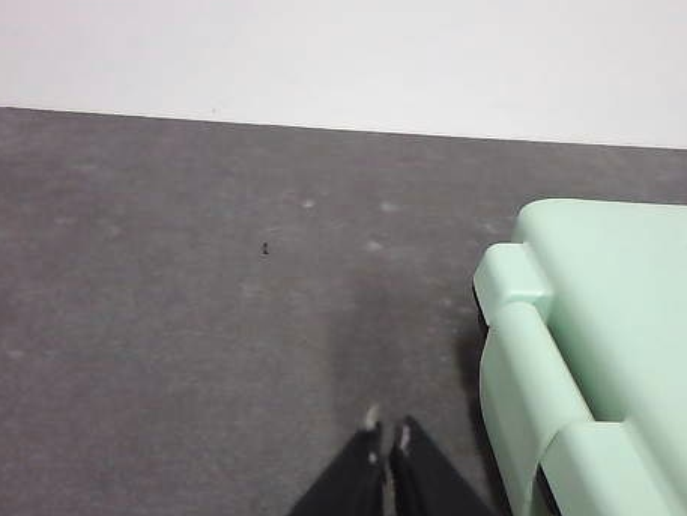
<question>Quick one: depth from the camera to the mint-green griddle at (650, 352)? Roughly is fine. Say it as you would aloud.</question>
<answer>two hundred thirty-one millimetres</answer>
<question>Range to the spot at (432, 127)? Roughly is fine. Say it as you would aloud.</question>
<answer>seven hundred fourteen millimetres</answer>
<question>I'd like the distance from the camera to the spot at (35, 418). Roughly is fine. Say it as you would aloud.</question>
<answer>three hundred thirteen millimetres</answer>
